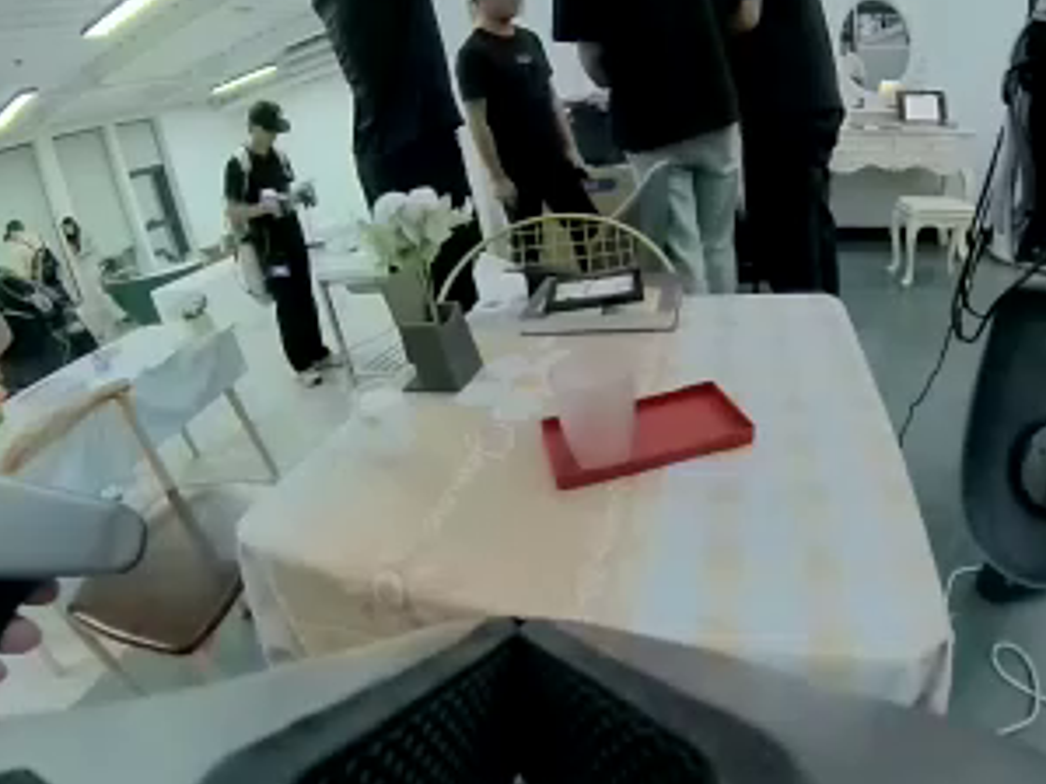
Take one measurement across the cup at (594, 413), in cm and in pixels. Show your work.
True span ≈ 10.5 cm
Edge pixels: (594, 351), (594, 467)
Span in the image = 467 - 351 = 116 px
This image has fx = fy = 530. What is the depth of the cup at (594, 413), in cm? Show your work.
Distance = focal length · true span / span in the image = 530 · 10.5 / 116 = 48.0 cm
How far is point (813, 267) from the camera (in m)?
1.650
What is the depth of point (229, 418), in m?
2.563
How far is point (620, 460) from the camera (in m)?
0.473
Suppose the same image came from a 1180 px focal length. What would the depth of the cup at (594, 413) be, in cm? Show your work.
Distance = focal length · true span / span in the image = 1180 · 10.5 / 116 = 106.8 cm
